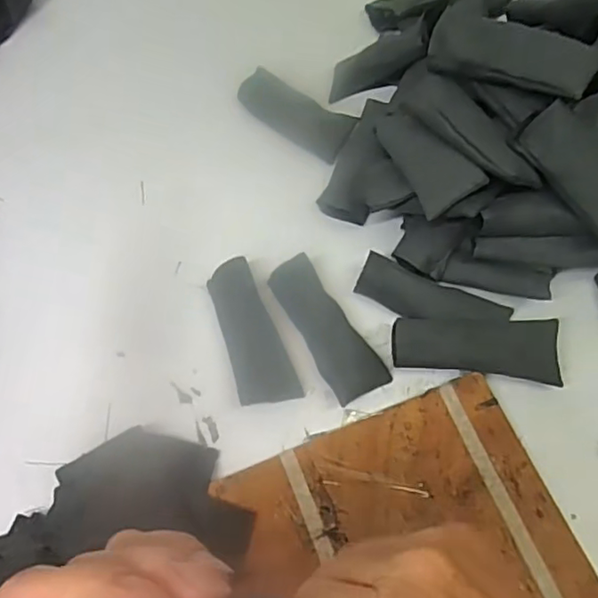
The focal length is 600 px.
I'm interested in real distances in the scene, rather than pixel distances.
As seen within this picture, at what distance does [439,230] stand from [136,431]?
23.9 cm

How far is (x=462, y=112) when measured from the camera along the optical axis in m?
0.386

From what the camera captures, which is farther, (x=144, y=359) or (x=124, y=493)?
(x=144, y=359)

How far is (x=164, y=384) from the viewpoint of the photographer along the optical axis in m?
0.407

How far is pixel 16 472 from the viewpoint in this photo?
385 mm

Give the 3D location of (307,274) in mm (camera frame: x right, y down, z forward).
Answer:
(6, -17, 415)

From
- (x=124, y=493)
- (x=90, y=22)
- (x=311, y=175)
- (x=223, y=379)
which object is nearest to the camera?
(x=124, y=493)

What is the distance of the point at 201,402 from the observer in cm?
40.0

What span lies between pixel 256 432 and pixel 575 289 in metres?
0.242

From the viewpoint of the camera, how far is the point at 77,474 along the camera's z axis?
0.363 metres

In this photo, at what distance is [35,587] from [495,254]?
33.5 cm

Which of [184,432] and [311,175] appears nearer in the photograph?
[184,432]

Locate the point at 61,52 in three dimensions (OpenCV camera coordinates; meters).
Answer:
(-0.223, -0.231, 0.563)

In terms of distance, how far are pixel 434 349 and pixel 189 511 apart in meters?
0.181

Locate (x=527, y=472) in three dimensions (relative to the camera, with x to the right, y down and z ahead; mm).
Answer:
(136, 104, 358)

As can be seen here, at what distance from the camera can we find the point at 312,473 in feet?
1.193

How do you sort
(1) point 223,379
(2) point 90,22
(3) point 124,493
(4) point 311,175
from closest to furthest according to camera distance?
(3) point 124,493 → (1) point 223,379 → (4) point 311,175 → (2) point 90,22

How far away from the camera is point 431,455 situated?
0.365 metres

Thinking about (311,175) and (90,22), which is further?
(90,22)

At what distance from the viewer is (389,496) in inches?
14.04

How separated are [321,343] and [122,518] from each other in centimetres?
16.3

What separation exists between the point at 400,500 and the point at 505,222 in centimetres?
18.1

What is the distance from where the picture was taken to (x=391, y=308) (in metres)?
0.410
